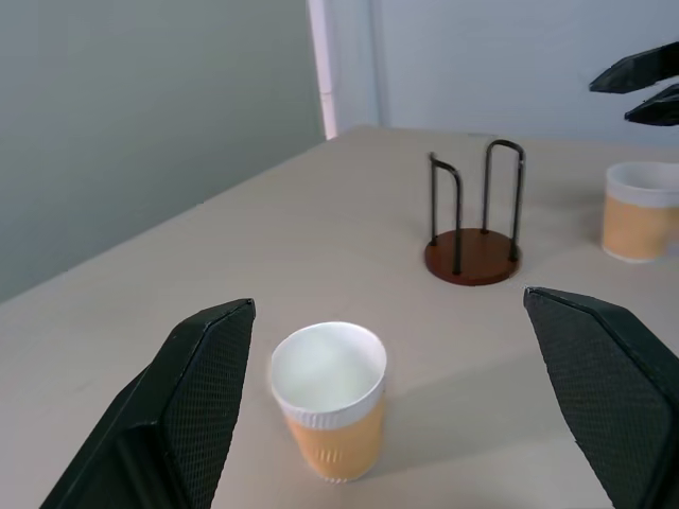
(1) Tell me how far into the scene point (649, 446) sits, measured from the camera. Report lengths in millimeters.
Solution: 62 millimeters
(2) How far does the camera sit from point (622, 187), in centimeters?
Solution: 36.0 centimeters
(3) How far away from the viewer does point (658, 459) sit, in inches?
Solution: 2.4 inches
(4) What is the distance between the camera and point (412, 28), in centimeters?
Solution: 85.4 centimeters
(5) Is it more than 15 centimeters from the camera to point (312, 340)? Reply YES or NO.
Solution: YES
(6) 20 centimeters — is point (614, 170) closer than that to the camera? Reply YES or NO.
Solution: NO
